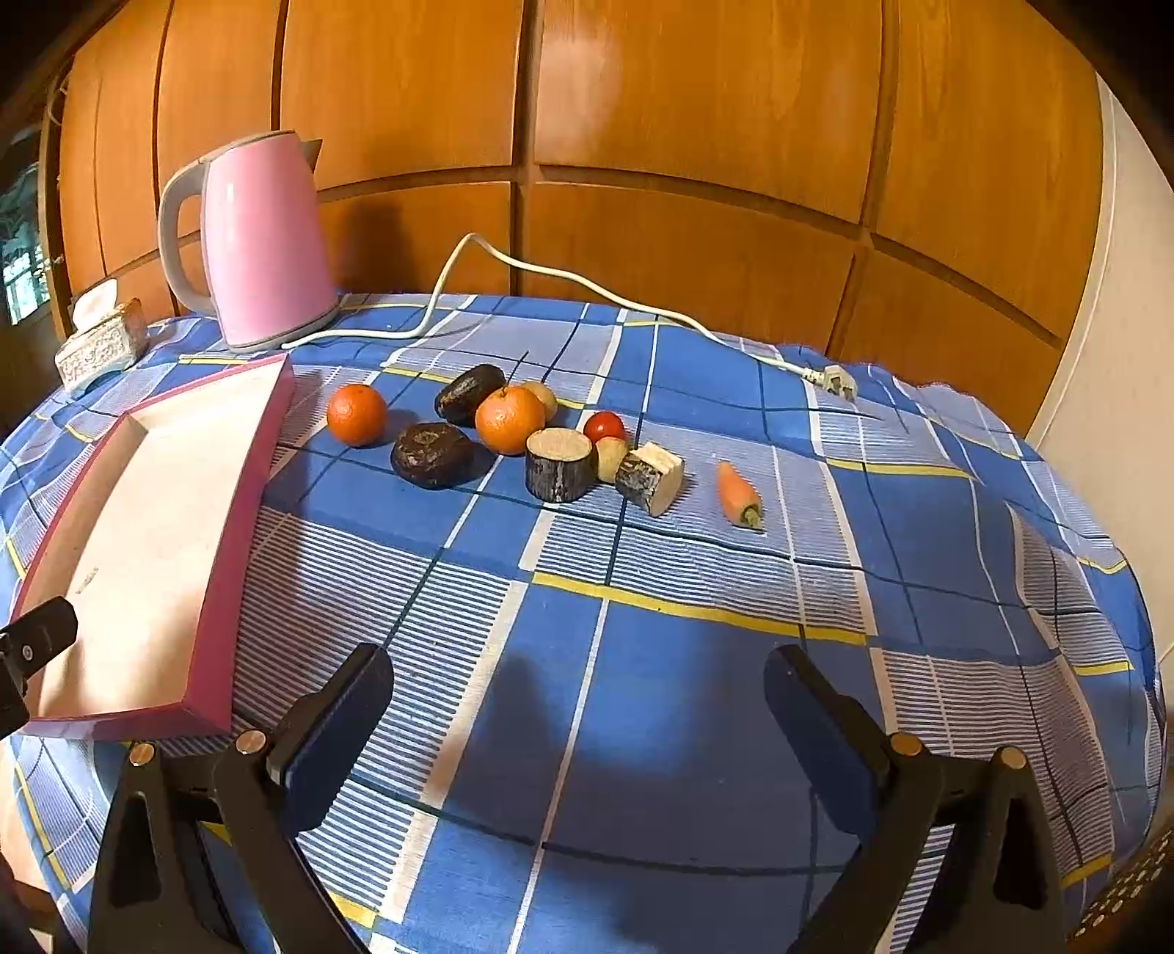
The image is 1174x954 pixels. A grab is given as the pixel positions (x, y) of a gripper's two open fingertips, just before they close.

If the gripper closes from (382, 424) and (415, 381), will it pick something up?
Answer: No

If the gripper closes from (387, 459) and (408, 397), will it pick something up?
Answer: No

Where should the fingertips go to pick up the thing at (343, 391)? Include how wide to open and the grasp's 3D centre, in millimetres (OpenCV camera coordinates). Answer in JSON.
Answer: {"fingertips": [[315, 456], [400, 400]], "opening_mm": 73, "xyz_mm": [-135, -53, 255]}

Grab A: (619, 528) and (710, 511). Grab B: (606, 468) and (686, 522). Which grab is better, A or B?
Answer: B

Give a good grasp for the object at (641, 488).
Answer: [[600, 498], [686, 482]]

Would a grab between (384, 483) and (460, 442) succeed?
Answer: Yes

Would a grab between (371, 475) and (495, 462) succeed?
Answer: Yes

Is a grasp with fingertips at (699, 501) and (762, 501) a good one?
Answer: Yes

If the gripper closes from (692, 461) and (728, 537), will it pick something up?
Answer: No

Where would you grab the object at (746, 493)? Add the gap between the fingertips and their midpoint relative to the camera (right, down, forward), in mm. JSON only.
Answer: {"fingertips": [[715, 462], [753, 537]], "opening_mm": 66, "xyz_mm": [89, -8, 246]}

